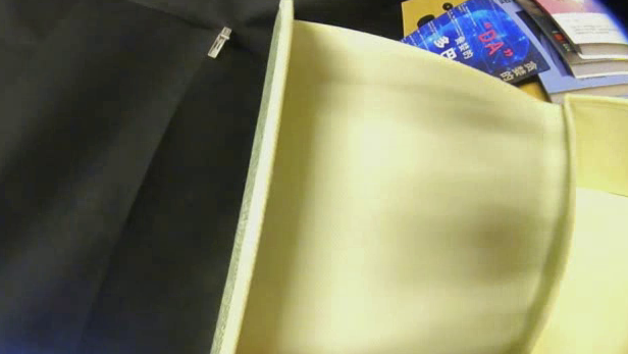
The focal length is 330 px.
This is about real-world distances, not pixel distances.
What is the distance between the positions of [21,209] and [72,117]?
25.6 centimetres

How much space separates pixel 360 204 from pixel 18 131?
28.15 inches

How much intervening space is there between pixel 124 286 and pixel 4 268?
0.28 m

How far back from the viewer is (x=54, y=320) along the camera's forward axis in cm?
49.4

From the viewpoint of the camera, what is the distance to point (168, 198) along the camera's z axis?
68.9cm

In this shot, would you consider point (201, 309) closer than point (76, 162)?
No

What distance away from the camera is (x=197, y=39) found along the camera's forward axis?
0.75 m

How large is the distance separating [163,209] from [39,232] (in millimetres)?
287

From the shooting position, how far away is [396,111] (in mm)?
198

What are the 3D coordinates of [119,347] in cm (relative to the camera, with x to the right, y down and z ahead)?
(-43.0, 44.8, 57.8)

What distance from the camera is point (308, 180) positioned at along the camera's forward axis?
171mm

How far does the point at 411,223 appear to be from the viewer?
7.24 inches

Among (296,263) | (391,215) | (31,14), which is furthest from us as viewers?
(31,14)

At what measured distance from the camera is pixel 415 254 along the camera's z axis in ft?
0.59

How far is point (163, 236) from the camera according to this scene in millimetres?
675

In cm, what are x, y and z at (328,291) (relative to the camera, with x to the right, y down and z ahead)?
(1.0, 6.5, 16.1)

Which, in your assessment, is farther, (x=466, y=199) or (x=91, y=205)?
(x=91, y=205)
